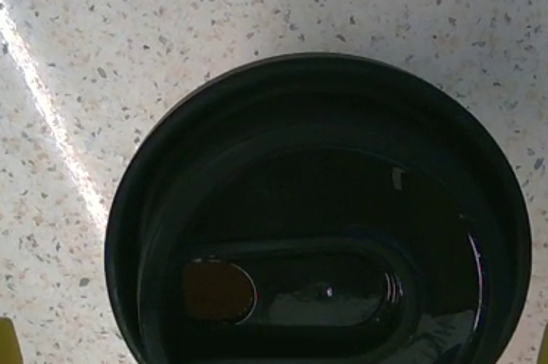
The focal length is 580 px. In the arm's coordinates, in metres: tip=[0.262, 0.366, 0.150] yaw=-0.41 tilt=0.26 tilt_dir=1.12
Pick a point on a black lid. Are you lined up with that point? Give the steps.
Black lid: at (321, 248)
Going straight down, the gripper lands at: (276, 287)
Error right in the image: about 0.008 m
Error up in the image: about 0.008 m
Image right, in the arm's axes = (cos(yaw), sin(yaw)) = (cos(-0.41), sin(-0.41)) = (0.917, -0.399)
Image up, in the arm's axes = (-sin(yaw), cos(yaw)) = (0.399, 0.917)
Move = error right * image right + error up * image up = 0.008 * (0.917, -0.399) + 0.008 * (0.399, 0.917) = (0.011, 0.004) m
Target = tip + move = (0.262, 0.366) + (0.011, 0.004) = (0.273, 0.370) m
Length of the move = sqrt(0.011^2 + 0.004^2) = 0.012 m
Lined up (within 0.02 m)? 0.012 < 0.02, so yes
